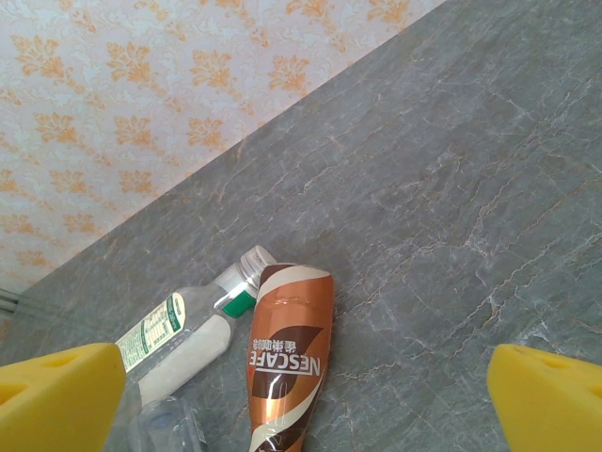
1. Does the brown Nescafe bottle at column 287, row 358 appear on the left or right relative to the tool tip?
Left
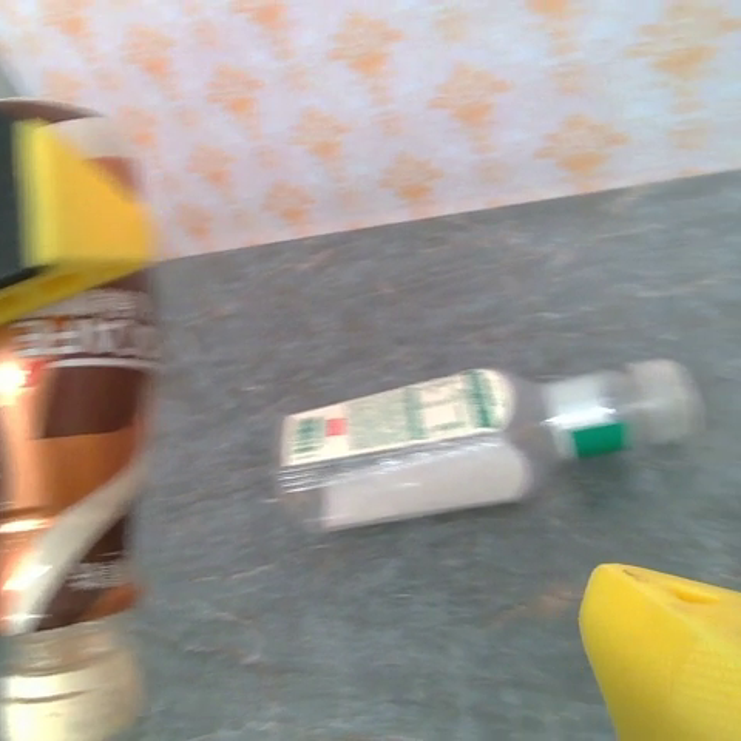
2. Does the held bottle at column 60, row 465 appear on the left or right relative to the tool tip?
Left
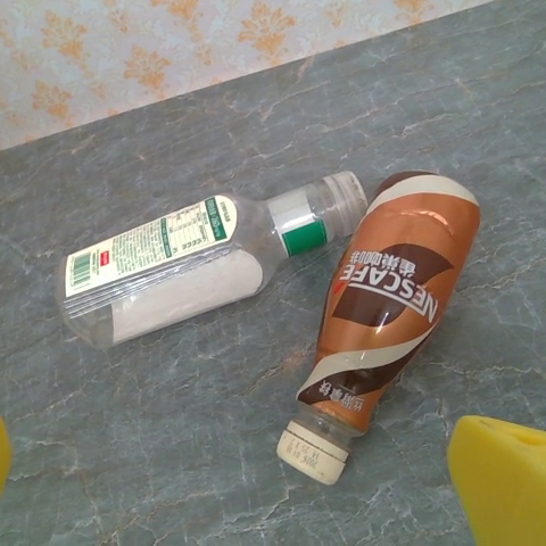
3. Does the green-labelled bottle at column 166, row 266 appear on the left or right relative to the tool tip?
Left
